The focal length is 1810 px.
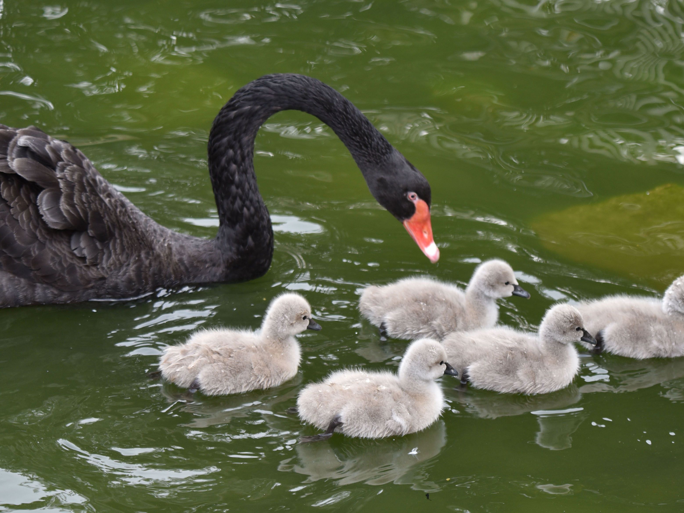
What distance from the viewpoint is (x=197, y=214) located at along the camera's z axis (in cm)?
1246

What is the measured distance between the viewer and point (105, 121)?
47.8 feet

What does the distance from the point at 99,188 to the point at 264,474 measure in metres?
3.51

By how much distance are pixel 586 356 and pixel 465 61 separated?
7.09 m

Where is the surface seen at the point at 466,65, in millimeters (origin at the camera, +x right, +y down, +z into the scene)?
(1103, -1692, 16023)

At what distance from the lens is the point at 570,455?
304 inches

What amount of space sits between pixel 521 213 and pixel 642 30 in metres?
4.62

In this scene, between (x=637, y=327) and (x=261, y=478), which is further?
(x=637, y=327)

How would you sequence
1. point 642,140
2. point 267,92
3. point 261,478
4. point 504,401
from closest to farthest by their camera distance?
point 261,478 → point 504,401 → point 267,92 → point 642,140

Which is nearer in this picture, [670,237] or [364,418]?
[364,418]

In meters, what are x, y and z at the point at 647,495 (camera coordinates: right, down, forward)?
(1.22, 0.95, 7.21)

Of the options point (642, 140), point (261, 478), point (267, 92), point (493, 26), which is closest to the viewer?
point (261, 478)

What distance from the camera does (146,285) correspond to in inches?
412

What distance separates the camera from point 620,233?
11.9 metres

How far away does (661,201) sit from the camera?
1266 centimetres

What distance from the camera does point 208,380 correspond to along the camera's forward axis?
8.25 m

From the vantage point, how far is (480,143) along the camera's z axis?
46.0 feet

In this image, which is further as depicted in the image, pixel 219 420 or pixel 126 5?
pixel 126 5

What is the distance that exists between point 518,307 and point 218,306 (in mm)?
1708

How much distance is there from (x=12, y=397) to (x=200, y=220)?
4117 millimetres

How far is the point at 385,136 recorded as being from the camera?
46.7 ft

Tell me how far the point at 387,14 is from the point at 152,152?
14.2 ft

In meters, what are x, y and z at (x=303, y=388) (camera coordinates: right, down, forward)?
(-0.18, 0.62, 8.53)
